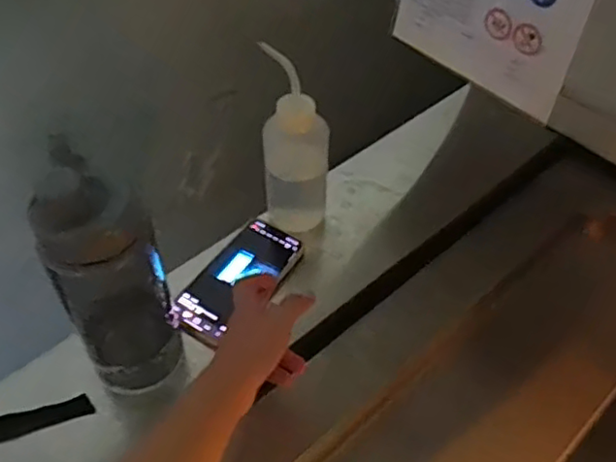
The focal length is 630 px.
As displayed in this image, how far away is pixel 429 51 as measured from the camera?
2.285 feet

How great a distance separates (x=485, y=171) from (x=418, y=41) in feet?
1.12

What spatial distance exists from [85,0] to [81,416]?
0.97 m

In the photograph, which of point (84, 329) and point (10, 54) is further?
point (10, 54)

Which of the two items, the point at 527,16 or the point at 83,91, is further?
the point at 83,91

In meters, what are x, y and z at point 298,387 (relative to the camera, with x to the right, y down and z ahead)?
(-0.010, 0.165, 0.663)

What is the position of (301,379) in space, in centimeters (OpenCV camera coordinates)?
(-0.7, 15.8, 66.9)

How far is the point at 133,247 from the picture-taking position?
19.64 inches

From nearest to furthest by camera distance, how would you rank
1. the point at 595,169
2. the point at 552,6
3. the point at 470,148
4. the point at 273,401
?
the point at 552,6 < the point at 273,401 < the point at 595,169 < the point at 470,148

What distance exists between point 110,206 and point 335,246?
336mm

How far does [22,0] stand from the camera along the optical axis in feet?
4.14

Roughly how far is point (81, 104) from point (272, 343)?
3.563 feet

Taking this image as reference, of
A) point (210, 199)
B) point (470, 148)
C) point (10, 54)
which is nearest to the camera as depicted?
point (470, 148)

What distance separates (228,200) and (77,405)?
102.4 cm

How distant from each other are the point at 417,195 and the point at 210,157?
26.59 inches

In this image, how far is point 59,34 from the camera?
1.33 m

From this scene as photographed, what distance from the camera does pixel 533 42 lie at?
591 mm

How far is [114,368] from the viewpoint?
63.0 centimetres

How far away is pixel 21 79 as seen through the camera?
135.0 cm

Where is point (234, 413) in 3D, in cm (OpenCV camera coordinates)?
(-5.9, 14.7, 50.9)

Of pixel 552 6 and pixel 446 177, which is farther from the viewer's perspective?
pixel 446 177

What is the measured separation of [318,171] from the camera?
2.371ft

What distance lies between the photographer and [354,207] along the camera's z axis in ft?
2.64
